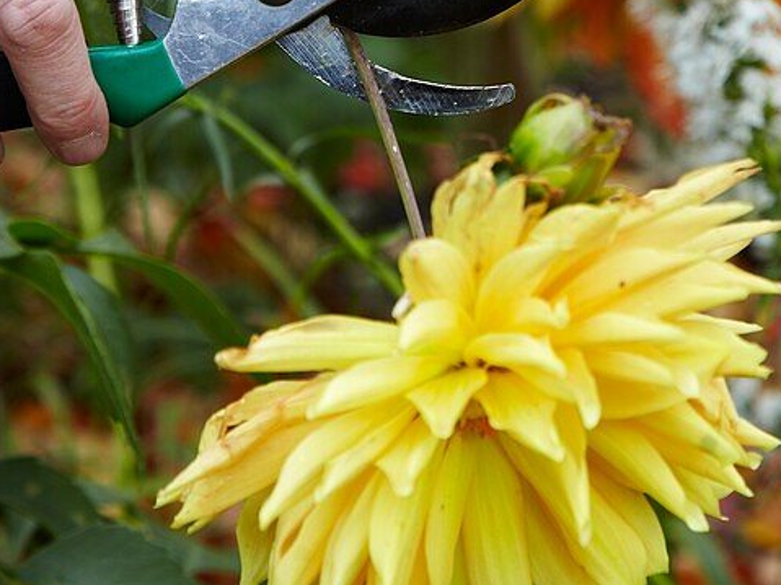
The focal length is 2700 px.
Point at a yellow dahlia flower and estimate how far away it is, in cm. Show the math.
Pixel: (493, 414)
Edges: (245, 566), (773, 227)
Span in the image = sqrt((773 - 245)^2 + (566 - 227)^2) = 627 px
True span: about 13.7 cm
Distance = focal length * true span / span in the image = 2700 * 13.7 / 627 = 59.0 cm
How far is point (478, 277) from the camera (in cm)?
59.2
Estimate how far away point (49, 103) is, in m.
0.666
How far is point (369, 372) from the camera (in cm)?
57.5
